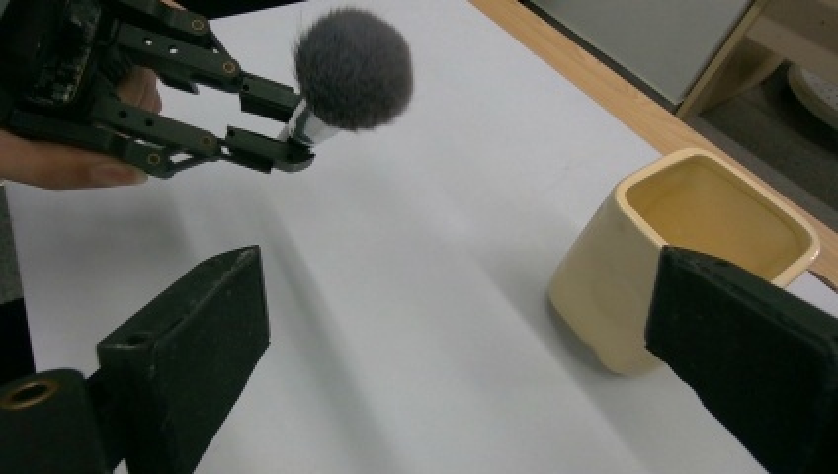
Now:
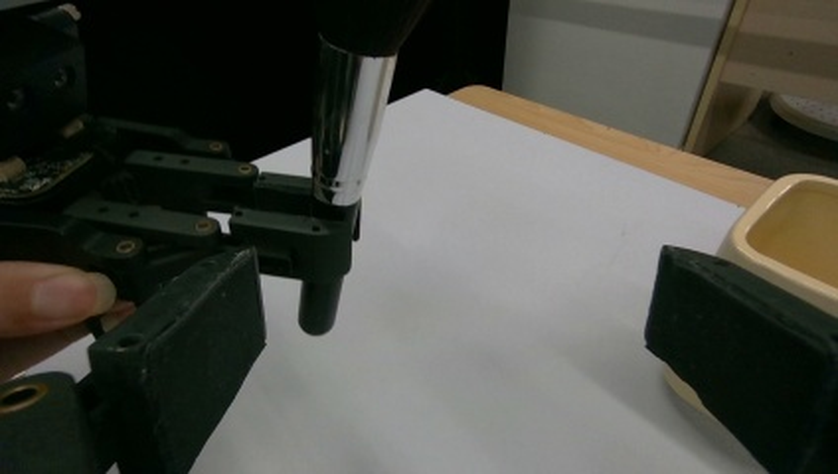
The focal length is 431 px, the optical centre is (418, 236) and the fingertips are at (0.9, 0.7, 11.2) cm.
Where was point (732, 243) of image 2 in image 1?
[614, 196]
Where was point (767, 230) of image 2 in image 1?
[654, 192]
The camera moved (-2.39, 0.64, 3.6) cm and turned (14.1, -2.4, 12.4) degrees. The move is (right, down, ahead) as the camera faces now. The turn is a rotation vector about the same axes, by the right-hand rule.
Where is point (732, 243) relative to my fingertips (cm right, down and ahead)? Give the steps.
Same point in image 1: (614, 196)
Lens distortion: small
Without the rotation = (614, 196) rotated by (-14.1, 2.4, -12.4) degrees = (633, 258)
Parallax in x = 633 - 732 = -99 px
Pixels from centre = 633 - 418 = 215 px
Depth = (focal length · move right - pixels from centre · move ahead) / parallax = (431 · (-2.39) - 215 · 3.6) / (-99) = (-1030.09 - 774) / (-99) = -1804.09 / (-99) = 18.2 cm
Right of the camera = (x - centre x) · depth / focal length = (732 - 418) · 18.2 / 431 = 13.3 cm
Down from the camera = (y - centre y) · depth / focal length = (243 - 236) · 18.2 / 431 = 0.3 cm
Offset = (right, down, depth) - fingertips = (13.3, 0.3, 18.2) - (0.9, 0.7, 11.2) = (12.4, -0.4, 7.0) cm
Between the fingers? no
